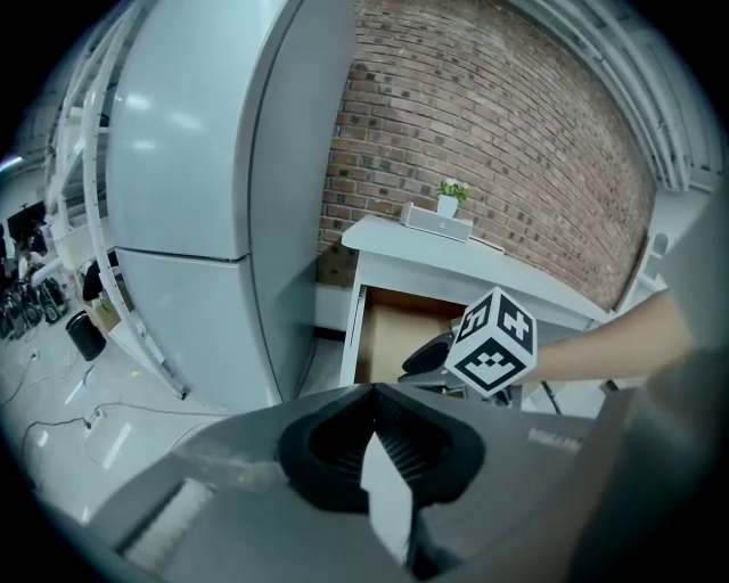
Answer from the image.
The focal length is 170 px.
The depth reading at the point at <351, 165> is 0.629 m.
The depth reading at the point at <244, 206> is 0.202 m.
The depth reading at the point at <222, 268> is 0.220 m.
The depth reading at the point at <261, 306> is 0.334 m.
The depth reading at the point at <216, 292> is 0.243 m.
